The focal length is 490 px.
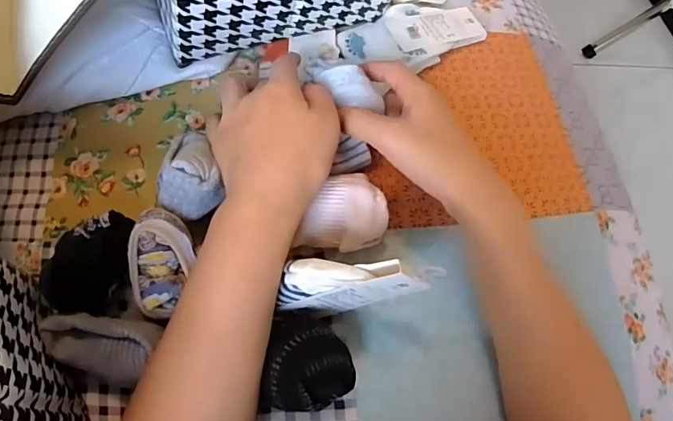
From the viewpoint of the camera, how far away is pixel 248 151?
0.302 metres

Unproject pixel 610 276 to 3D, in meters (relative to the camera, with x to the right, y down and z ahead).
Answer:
(0.226, 0.058, 0.360)

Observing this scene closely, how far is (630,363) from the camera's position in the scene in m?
0.329

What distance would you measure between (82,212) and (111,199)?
26 mm

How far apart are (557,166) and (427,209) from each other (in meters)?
0.131

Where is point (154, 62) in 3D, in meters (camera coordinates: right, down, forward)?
(-0.157, -0.125, 0.389)

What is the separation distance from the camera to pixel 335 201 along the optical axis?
1.069ft

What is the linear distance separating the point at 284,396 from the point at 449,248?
0.545 ft

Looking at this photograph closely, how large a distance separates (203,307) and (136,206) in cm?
13.3

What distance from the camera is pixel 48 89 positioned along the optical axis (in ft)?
1.116

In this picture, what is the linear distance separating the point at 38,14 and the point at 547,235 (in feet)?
1.464

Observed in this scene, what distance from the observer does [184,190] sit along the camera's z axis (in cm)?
31.5

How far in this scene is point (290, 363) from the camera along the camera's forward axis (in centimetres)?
27.0

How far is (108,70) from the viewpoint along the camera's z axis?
0.371m

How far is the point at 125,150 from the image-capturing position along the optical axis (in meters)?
0.374

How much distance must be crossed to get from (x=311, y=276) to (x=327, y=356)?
0.163 feet

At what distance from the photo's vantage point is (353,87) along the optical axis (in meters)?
0.348

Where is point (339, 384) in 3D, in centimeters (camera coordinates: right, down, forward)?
(0.2, 10.7, 28.9)
